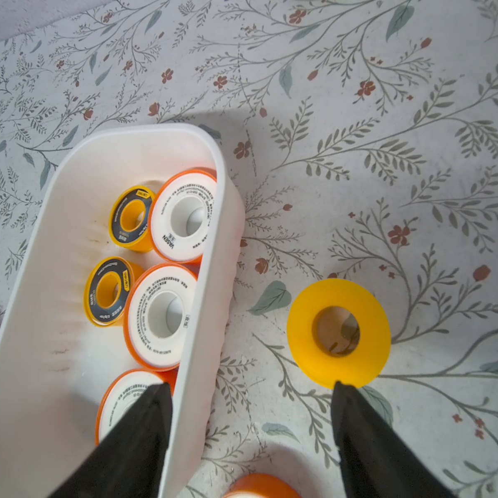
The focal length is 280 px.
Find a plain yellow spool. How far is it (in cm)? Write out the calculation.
Location: (354, 369)
Endpoints: (287, 334), (390, 331)
Apparent size = √((390 − 287)² + (334 − 331)²) = 103 px
True size ≈ 5.8 cm
Depth = focal length × true size / apparent size = 280 × 5.8 / 103 = 15.8 cm
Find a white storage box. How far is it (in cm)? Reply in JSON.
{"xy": [58, 358], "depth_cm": 24.0}
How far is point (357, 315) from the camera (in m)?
0.16
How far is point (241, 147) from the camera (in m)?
0.25
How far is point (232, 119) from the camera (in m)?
0.26
